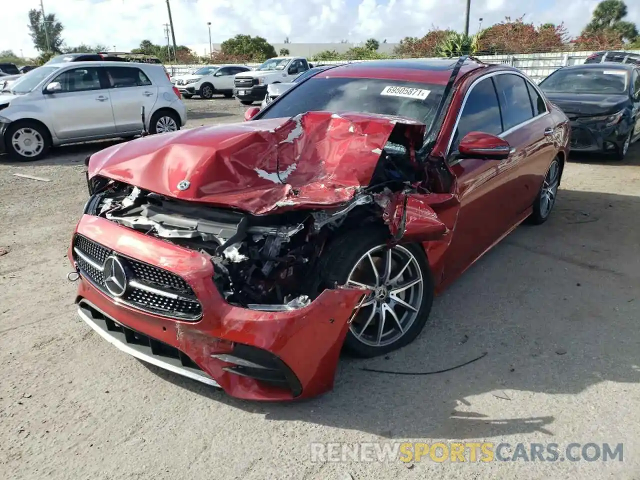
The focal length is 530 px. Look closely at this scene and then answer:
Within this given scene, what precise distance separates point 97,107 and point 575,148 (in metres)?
8.94

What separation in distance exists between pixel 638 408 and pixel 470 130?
6.89 feet

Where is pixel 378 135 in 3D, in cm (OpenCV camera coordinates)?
(34, -61, 307)

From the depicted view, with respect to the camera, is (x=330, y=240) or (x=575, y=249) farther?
(x=575, y=249)

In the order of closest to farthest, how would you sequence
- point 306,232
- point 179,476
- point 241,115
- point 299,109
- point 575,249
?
point 179,476
point 306,232
point 299,109
point 575,249
point 241,115

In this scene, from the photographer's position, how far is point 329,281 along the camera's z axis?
2.76m

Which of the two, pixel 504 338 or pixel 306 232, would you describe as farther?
pixel 504 338

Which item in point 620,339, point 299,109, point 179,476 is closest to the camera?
point 179,476

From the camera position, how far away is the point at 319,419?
2.75 meters

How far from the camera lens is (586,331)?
364 centimetres

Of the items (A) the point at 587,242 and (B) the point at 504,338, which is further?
(A) the point at 587,242

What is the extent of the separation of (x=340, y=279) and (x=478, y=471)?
1114 millimetres

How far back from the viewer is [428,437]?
8.59ft

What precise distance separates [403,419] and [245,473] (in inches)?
33.7

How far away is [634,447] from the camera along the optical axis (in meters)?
2.56

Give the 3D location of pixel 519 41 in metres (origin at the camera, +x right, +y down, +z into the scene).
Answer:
(11.38, -11.30, 30.08)

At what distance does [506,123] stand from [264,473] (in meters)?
3.47

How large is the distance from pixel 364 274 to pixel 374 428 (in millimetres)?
843

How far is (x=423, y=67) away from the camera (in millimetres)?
4309

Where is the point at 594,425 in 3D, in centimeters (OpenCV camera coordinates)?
(141, 95, 271)

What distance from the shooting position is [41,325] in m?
3.65

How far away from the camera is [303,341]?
254 cm

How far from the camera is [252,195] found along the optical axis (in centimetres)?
280
